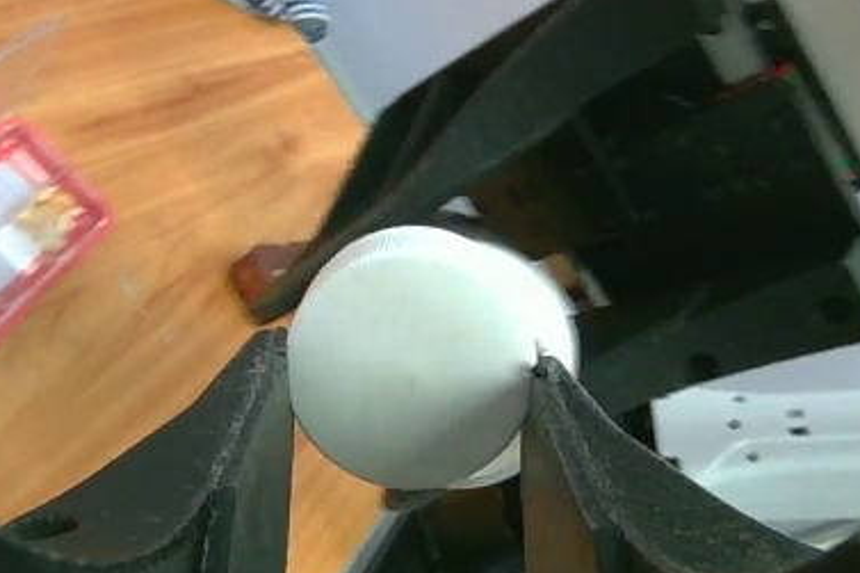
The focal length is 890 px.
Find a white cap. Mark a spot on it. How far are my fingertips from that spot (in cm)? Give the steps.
Where the fingertips would meet: pixel (420, 370), depth ~ 14.9 cm
White cap: pixel (423, 329), depth ~ 13.3 cm
Forward = object depth - fingertip depth = 13.3 - 14.9 = -1.6 cm
Right of the fingertips ~ 0.1 cm
Down from the fingertips ~ -0.8 cm
Total distance = sqrt(forward**2 + right**2 + down**2) = sqrt((-1.6)**2 + 0.1**2 + (-0.8)**2) = 1.8 cm
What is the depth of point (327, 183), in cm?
60.2
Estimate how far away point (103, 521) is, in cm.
7.7
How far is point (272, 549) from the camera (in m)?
0.092
